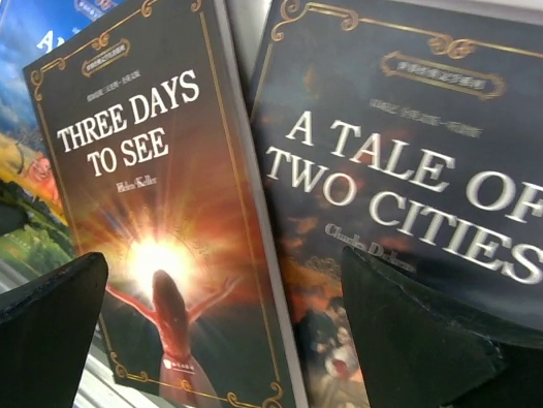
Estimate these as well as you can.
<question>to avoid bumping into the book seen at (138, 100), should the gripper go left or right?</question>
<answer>right</answer>
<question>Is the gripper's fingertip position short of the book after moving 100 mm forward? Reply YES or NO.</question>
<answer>NO</answer>
